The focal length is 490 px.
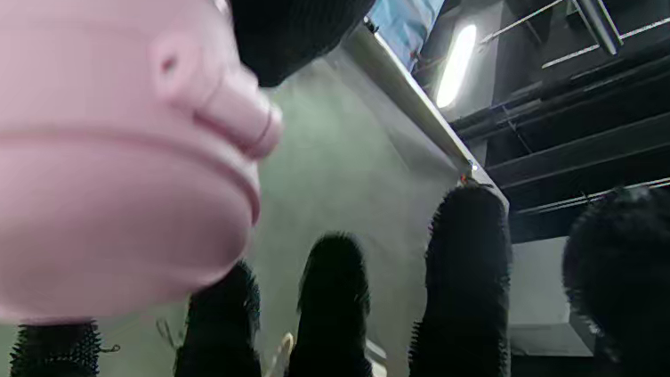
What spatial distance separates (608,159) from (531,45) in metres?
1.598

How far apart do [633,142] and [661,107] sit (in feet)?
1.465

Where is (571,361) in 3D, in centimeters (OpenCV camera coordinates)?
(120.1, 88.4, 252.1)

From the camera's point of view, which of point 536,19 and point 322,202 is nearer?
point 322,202

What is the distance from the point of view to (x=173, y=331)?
675mm

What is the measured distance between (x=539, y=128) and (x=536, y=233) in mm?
781

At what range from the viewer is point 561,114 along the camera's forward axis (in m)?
3.249

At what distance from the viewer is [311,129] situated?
3.493 ft

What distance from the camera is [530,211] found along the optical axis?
115.42 inches

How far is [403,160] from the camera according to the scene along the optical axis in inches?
50.75

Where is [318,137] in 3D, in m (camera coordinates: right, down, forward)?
(-0.039, -0.109, 1.069)

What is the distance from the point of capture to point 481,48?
388.1 cm

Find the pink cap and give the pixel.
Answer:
[52,110]

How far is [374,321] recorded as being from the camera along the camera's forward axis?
93.1 cm

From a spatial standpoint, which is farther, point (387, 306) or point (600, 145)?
point (600, 145)

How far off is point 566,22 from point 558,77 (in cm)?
58.0

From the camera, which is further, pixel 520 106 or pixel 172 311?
pixel 520 106

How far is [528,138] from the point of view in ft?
10.955
